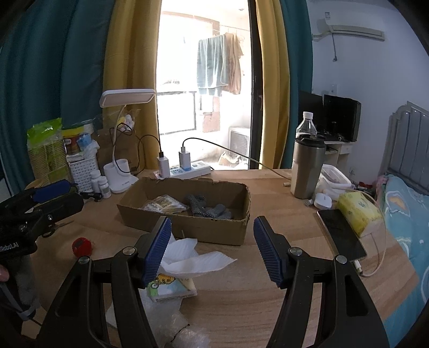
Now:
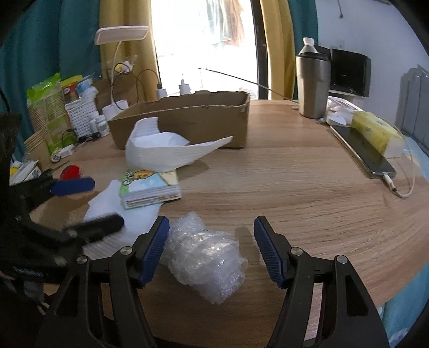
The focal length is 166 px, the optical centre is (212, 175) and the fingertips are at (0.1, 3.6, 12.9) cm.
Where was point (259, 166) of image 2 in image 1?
[252, 265]
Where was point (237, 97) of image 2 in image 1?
[237, 188]
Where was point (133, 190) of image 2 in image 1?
[161, 294]
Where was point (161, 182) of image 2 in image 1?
[182, 287]
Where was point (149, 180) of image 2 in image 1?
[173, 285]
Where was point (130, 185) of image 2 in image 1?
[158, 289]
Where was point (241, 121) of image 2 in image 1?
[242, 230]
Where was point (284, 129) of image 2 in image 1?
[274, 218]
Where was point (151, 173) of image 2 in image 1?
[172, 279]
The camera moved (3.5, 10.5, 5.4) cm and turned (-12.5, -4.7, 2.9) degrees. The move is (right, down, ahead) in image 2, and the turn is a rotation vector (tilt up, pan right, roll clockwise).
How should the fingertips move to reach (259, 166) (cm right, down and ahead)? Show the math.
Same point in image 1: (252, 265)
Lens distortion: too large to triangulate
Estimated depth ≈ 21.0 cm
Right of the camera ≈ 6.2 cm
Down from the camera ≈ -1.2 cm
From the fingertips = (right, down, depth) − fingertips = (6.2, -1.2, 21.0) − (0.1, 3.6, 12.9) = (6.1, -4.8, 8.1) cm
Would the fingertips close on that exact spot? no
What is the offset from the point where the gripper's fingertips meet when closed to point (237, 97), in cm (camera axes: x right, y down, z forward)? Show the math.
Same point in image 1: (237, 188)
Lens distortion: too large to triangulate
Estimated depth ≈ 30.6 cm
Right of the camera ≈ 5.1 cm
Down from the camera ≈ -15.7 cm
From the fingertips = (right, down, depth) − fingertips = (5.1, -15.7, 30.6) − (0.1, 3.6, 12.9) = (5.0, -19.3, 17.7) cm
Would the fingertips close on that exact spot? no
